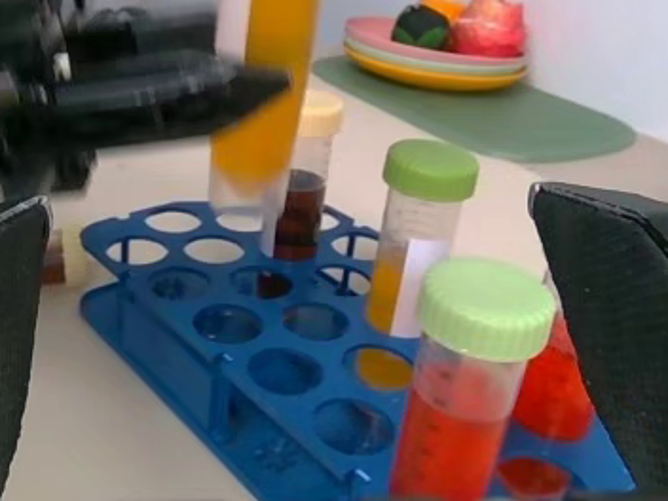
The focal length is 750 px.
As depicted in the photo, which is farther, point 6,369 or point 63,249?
point 63,249

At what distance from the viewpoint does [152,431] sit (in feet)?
0.988

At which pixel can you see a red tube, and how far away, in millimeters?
(463, 391), 203 millimeters

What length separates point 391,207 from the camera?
29.0cm

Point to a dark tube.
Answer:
(298, 194)

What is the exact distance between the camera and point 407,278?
0.294 m

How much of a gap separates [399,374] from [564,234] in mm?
194

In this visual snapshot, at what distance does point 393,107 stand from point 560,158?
6.39 inches

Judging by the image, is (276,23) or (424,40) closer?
(276,23)

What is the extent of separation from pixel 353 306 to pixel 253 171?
0.090 m

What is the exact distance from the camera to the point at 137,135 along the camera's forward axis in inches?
8.68

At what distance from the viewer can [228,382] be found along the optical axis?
277mm

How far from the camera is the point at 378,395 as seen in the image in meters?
0.270

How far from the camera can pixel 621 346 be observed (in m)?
0.088

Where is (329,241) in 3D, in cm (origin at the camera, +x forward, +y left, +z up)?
(36.9, 0.3, 0.5)

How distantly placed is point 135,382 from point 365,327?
0.341 ft

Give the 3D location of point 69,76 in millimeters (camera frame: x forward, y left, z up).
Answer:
(221, 81, 54)

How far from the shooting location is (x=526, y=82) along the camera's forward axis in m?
0.846

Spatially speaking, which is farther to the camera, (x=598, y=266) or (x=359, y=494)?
(x=359, y=494)
